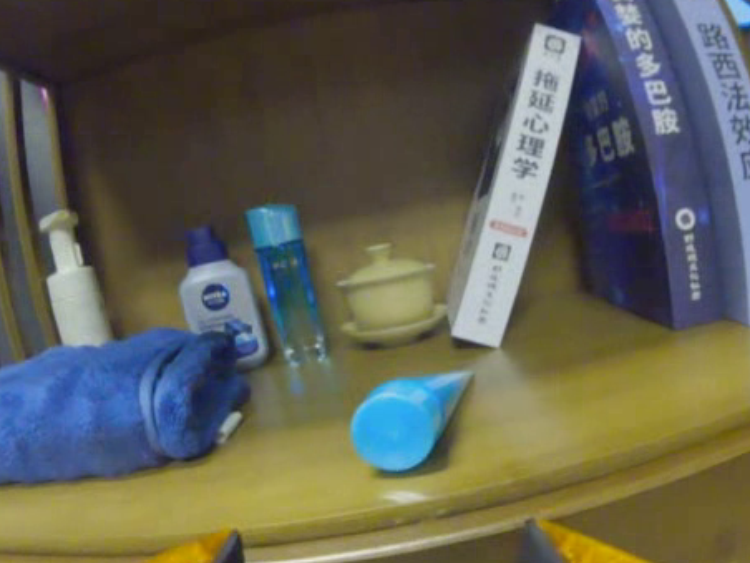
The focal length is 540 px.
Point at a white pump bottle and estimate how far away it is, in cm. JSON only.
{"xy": [75, 283], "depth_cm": 40.1}
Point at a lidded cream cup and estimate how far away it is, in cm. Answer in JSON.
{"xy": [390, 294], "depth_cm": 40.5}
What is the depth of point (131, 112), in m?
0.464
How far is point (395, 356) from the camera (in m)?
0.385
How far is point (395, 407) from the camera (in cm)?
18.7
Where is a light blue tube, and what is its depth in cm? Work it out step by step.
Pixel: (407, 419)
Edge pixels: (368, 394), (446, 433)
Size in pixels = sqrt((446 - 368)**2 + (433 - 394)**2) = 87 px
Physical size ~ 3.2 cm
Depth = focal length * physical size / size in pixels = 540 * 3.2 / 87 = 19.9 cm
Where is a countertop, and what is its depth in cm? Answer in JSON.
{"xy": [603, 407], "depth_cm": 21.2}
